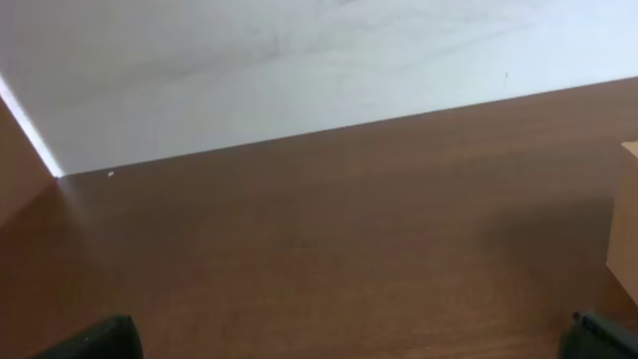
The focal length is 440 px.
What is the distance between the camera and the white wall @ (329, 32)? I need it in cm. The camera is 55.8 centimetres from the white wall @ (329, 32).
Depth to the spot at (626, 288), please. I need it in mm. Somewhere near 270 millimetres.
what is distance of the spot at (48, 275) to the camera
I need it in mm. It's 475 millimetres away.
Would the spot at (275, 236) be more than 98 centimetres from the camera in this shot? nope
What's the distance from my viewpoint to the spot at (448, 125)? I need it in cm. It's about 54.9 centimetres away.
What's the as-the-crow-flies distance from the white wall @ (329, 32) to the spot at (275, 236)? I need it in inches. Approximately 11.0 inches.
